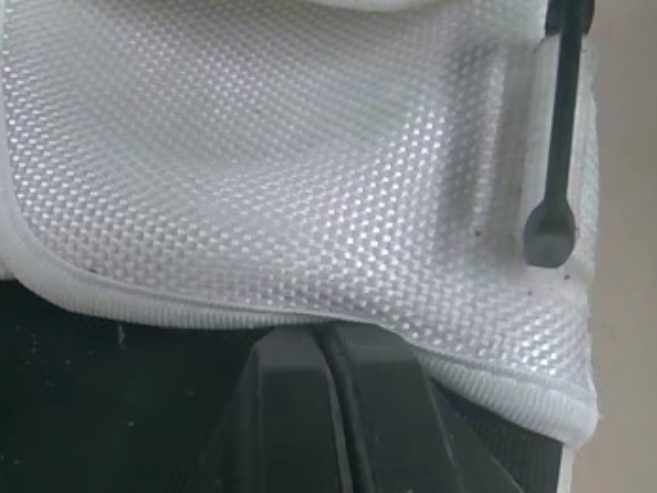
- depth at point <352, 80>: 110 millimetres
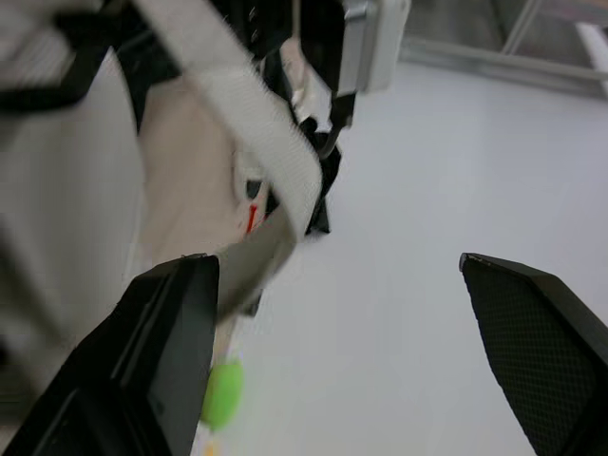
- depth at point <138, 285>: 71 millimetres
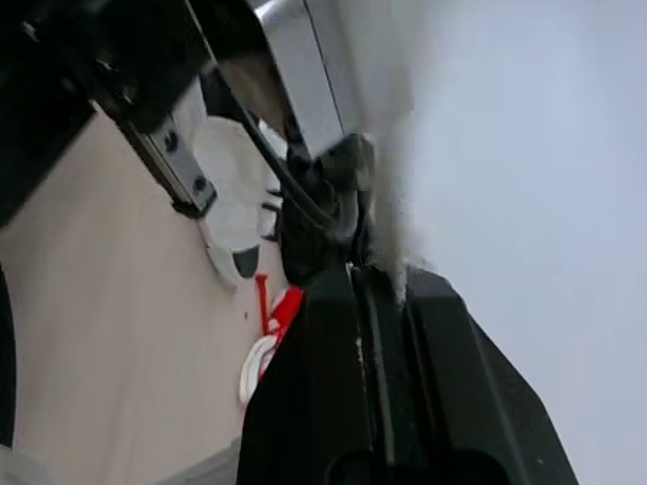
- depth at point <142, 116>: 128 millimetres
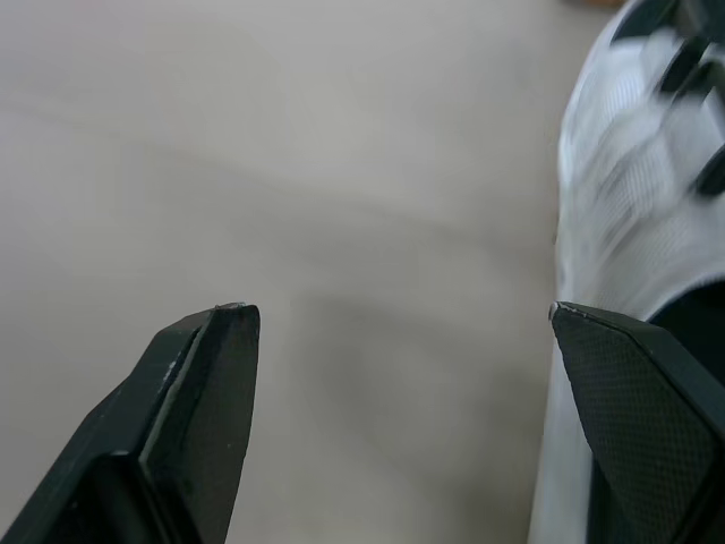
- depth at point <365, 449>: 107 millimetres
